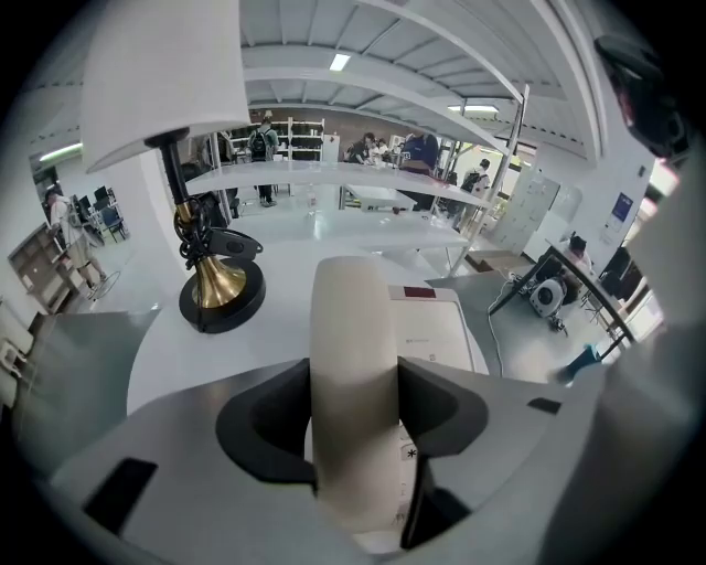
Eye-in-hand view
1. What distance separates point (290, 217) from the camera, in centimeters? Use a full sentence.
Point (290, 217) is at a depth of 119.7cm.
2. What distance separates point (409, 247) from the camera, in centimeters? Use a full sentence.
Point (409, 247) is at a depth of 110.5cm.
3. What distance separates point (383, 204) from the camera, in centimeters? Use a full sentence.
Point (383, 204) is at a depth of 137.6cm.
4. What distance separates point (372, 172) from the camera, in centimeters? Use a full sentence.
Point (372, 172) is at a depth of 84.5cm.
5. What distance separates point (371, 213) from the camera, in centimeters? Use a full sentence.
Point (371, 213) is at a depth of 139.6cm.
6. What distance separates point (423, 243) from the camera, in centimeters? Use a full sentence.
Point (423, 243) is at a depth of 111.3cm.
